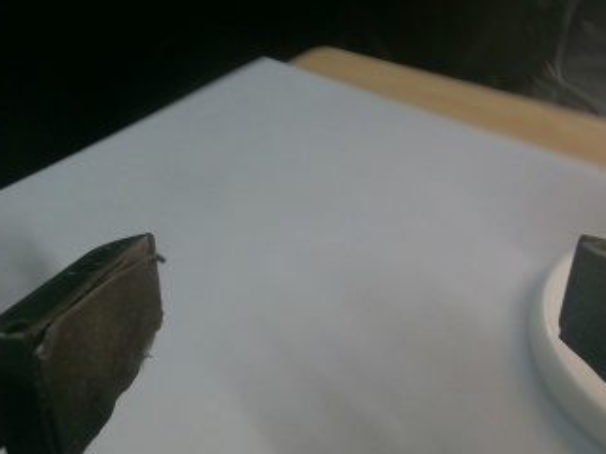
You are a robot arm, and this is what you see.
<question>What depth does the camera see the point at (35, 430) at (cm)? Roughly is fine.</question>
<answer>6 centimetres.</answer>
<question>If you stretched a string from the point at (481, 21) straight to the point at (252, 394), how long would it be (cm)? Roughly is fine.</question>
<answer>152 centimetres.</answer>
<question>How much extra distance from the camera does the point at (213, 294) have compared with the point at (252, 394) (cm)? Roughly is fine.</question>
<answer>5 centimetres.</answer>
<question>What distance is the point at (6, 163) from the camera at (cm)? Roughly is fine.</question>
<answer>59 centimetres.</answer>
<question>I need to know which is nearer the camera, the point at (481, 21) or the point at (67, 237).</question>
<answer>The point at (67, 237).</answer>
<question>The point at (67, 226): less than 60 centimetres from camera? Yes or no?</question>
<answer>Yes.</answer>
